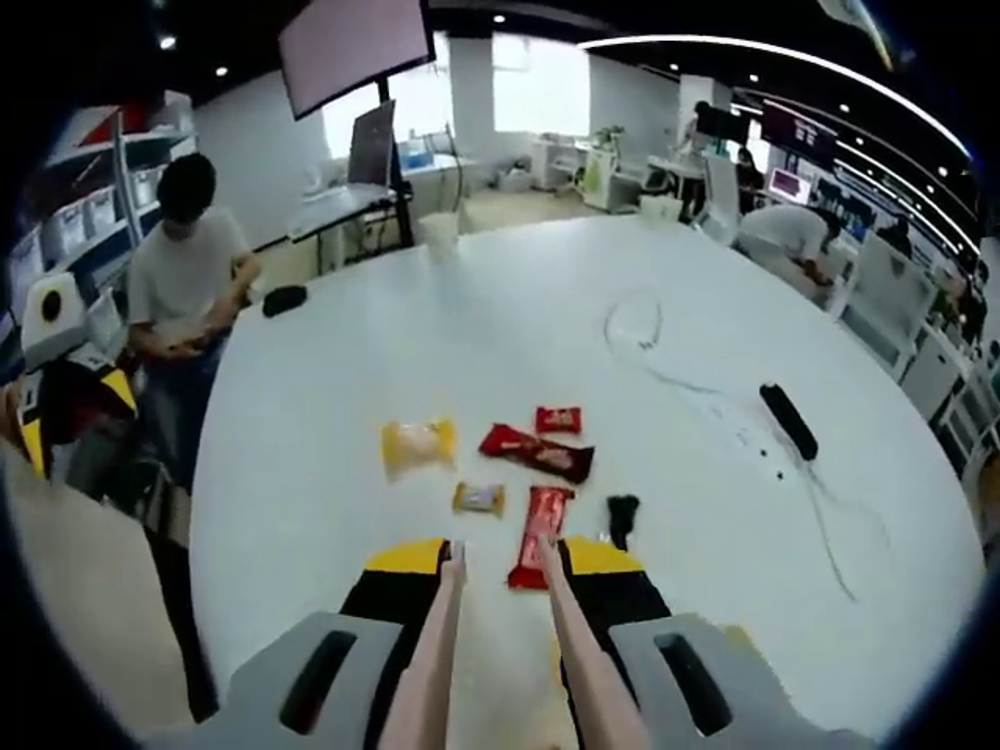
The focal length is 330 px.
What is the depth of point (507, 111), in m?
3.550
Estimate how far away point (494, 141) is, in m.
3.814
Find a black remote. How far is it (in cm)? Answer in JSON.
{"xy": [789, 419], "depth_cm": 28.0}
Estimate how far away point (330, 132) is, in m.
2.751
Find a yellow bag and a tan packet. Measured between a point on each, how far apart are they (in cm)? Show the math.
Yellow bag: at (419, 446), depth ≈ 28.6 cm
Tan packet: at (478, 499), depth ≈ 25.8 cm
Gap in the image plane ≈ 6.7 cm
Depth gap = 28.6 − 25.8 = 2.8 cm
Straight-line distance = √(gap in the image plane² + depth gap²) = √(6.7² + 2.8²) = 7.3 cm
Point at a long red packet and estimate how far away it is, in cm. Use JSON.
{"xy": [536, 517], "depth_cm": 23.6}
